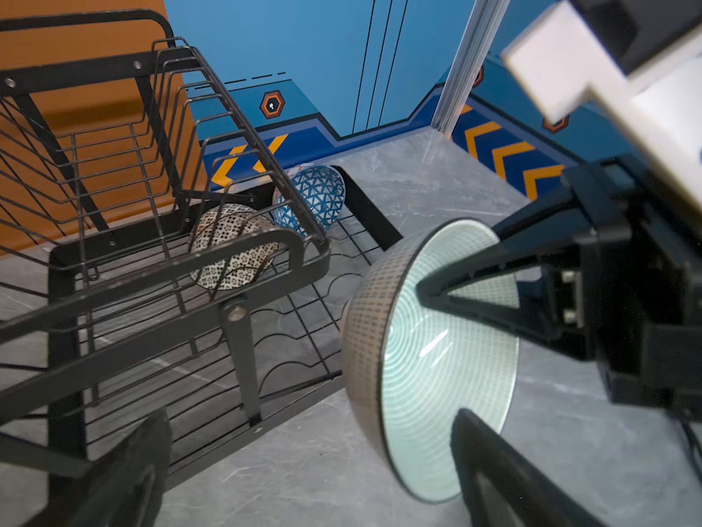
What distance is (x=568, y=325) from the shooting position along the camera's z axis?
5.98 inches

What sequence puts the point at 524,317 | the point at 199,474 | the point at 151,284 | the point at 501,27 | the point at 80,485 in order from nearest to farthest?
the point at 80,485, the point at 151,284, the point at 524,317, the point at 199,474, the point at 501,27

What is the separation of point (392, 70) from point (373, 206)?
32.5 cm

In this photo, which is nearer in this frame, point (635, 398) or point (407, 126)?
point (635, 398)

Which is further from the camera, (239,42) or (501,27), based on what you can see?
(501,27)

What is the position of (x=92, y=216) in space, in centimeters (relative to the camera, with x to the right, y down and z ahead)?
(-30.1, -5.1, 30.7)

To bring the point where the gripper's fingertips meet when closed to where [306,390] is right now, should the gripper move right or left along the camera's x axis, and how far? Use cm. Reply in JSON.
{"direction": "left", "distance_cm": 4.0}

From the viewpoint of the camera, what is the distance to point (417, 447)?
148 mm

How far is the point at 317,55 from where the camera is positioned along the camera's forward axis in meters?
0.479

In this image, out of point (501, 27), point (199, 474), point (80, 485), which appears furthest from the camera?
point (501, 27)

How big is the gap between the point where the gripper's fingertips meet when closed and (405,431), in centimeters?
7.5

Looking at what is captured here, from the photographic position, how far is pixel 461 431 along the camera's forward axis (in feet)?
0.324

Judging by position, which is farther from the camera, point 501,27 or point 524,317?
point 501,27

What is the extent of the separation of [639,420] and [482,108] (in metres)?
0.587

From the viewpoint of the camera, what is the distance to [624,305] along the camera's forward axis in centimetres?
13.4

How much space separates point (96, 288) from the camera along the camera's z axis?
82 millimetres

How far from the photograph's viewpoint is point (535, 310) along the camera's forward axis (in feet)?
0.565

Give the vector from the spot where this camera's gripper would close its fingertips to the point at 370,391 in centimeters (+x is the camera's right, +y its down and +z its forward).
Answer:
(2.0, -0.7, 1.2)

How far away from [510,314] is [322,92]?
0.501m

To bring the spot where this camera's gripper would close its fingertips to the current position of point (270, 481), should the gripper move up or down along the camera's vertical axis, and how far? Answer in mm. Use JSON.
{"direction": "down", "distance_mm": 152}

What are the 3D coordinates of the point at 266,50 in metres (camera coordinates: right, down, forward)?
(-0.128, -0.300, 0.427)

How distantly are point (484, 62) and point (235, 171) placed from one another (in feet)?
1.875

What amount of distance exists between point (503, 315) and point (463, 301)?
0.065 feet

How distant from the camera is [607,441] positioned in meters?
0.379

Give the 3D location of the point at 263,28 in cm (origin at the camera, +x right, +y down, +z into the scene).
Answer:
(-12.7, -31.4, 40.3)

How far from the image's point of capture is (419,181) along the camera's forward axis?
1.996 ft
